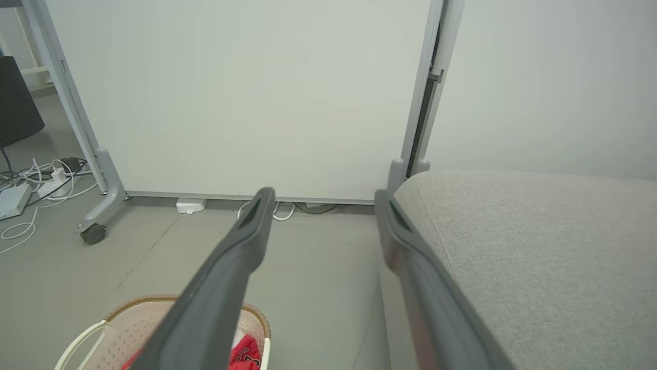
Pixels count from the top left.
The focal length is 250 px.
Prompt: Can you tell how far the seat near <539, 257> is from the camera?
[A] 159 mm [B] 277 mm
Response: B

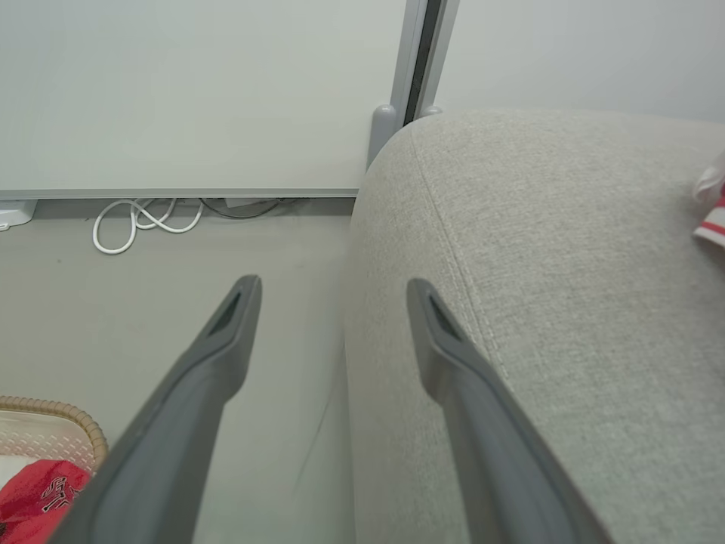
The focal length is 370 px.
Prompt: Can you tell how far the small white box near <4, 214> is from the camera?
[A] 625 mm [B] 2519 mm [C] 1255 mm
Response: A

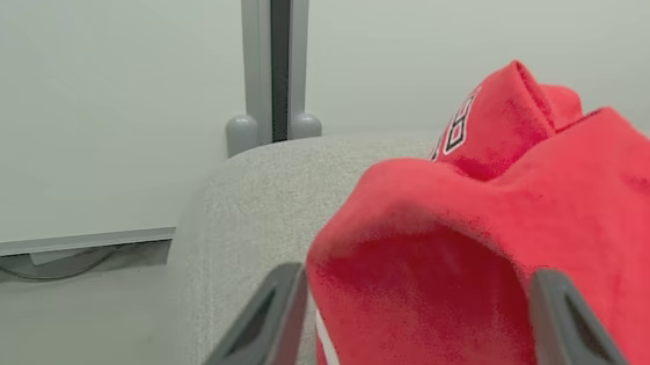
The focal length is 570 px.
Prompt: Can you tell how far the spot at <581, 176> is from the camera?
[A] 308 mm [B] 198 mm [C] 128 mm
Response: C

